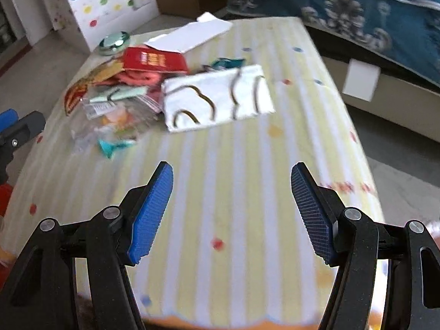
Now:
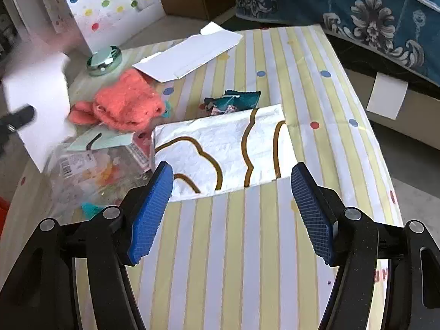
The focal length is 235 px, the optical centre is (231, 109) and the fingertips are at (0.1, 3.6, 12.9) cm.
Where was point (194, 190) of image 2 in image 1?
[194, 121]
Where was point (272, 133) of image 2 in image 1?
[253, 82]
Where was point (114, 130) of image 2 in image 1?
[131, 85]
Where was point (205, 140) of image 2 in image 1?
[203, 87]
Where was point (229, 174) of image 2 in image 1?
[220, 109]
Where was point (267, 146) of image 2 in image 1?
[249, 91]
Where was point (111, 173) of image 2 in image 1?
[126, 120]
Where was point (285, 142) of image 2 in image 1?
[263, 88]
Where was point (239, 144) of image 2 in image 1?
[228, 89]
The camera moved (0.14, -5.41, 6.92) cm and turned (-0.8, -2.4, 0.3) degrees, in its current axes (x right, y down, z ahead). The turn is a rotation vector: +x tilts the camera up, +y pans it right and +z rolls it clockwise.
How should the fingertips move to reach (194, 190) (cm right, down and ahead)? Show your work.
Match in image 1: (194, 121)
Lens distortion: small
With the camera's turn undone = (194, 121) rotated by (0.8, 2.4, -0.3) degrees = (204, 118)
Parallax in y = 118 - 190 = -72 px
Pixels from centre = 118 - 109 = 9 px
Depth = (focal length × move down - pixels from centre × move ahead) / parallax = (235 × (-5.41) - 9 × 6.92) / (-72) = (-1271.35 - 62.28) / (-72) = -1333.63 / (-72) = 18.5 cm
Right of the camera ≈ -3.1 cm
Down from the camera ≈ 6.7 cm
Offset = (right, down, depth) - fingertips = (-3.1, 6.7, 18.5) - (0.1, 3.6, 12.9) = (-3.2, 3.1, 5.6) cm
Between the fingers? no
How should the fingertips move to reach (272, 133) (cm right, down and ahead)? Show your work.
Match in image 1: (253, 82)
Lens distortion: small
With the camera's turn undone = (253, 82) rotated by (0.8, 2.4, -0.3) degrees = (263, 78)
Parallax in y = 78 - 133 = -55 px
Pixels from centre = 78 - 109 = -31 px
Depth = (focal length × move down - pixels from centre × move ahead) / parallax = (235 × (-5.41) - (-31) × 6.92) / (-55) = (-1271.35 - (-214.52)) / (-55) = -1056.83 / (-55) = 19.2 cm
Right of the camera = (x - centre x) × depth / focal length = (272 - 231) × 19.2 / 235 = 3.3 cm
Down from the camera = (y - centre y) × depth / focal length = (133 - 109) × 19.2 / 235 = 2.0 cm
Offset = (right, down, depth) - fingertips = (3.3, 2.0, 19.2) - (0.1, 3.6, 12.9) = (3.2, -1.6, 6.3) cm
Between the fingers? no
